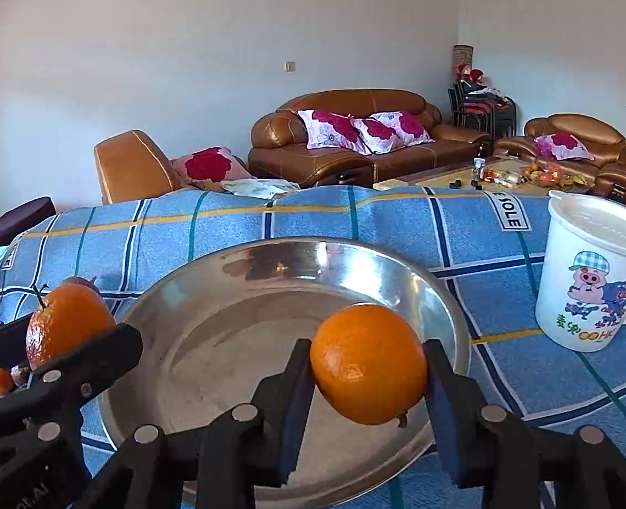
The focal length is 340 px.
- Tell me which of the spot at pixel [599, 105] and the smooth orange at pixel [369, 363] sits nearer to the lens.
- The smooth orange at pixel [369, 363].
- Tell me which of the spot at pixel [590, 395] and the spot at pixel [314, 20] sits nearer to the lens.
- The spot at pixel [590, 395].
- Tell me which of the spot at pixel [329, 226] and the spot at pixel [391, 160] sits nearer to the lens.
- The spot at pixel [329, 226].
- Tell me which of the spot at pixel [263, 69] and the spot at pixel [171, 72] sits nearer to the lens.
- The spot at pixel [171, 72].
